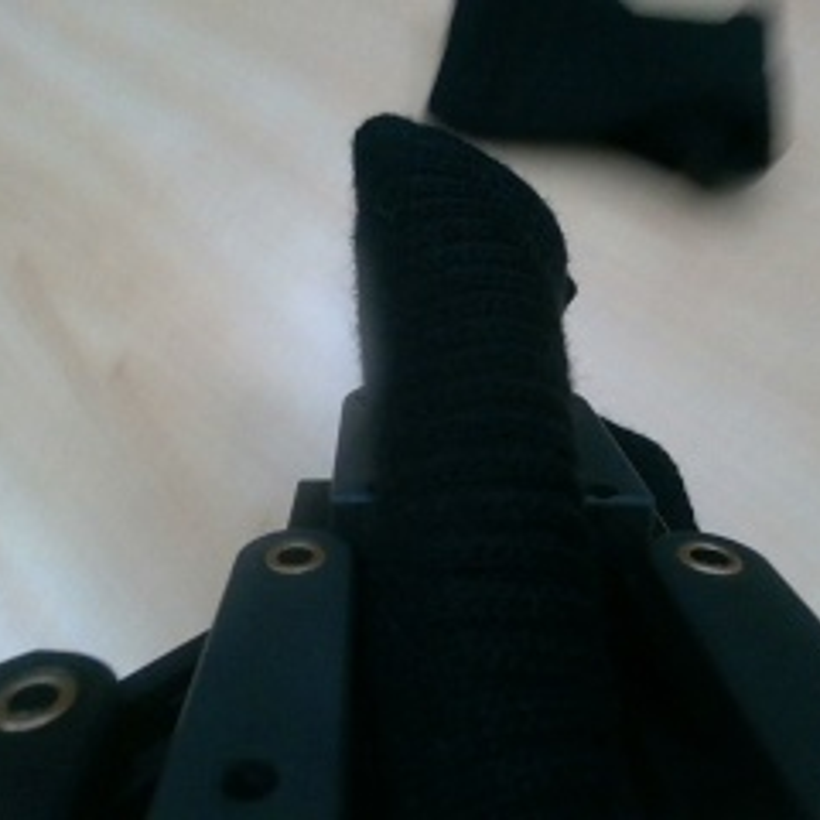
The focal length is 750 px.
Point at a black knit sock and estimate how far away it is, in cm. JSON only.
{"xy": [565, 70], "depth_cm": 22.6}
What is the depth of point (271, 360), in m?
0.188
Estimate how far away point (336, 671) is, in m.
0.060
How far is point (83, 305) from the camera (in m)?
0.197
